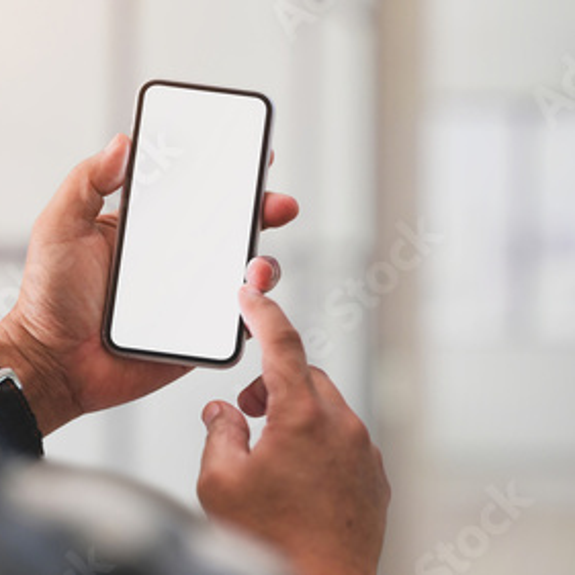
To pick up the smartphone at (189,224), how wide is it across? Answer: 74mm.
what length is the smartphone at (189,224) Answer: 149mm.
the depth at the smartphone at (189,224)? Answer: 696mm.
